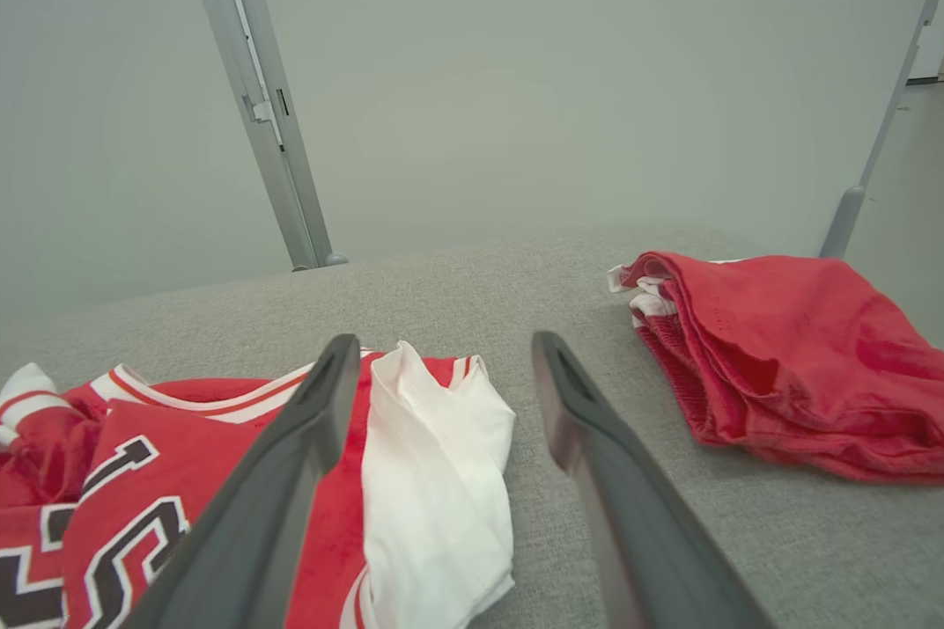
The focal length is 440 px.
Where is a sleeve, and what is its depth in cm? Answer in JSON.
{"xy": [440, 427], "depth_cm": 18.4}
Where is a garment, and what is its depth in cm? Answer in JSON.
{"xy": [820, 357], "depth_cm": 21.1}
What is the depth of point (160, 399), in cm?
23.0
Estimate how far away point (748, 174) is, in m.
0.725
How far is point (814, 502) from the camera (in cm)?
17.7
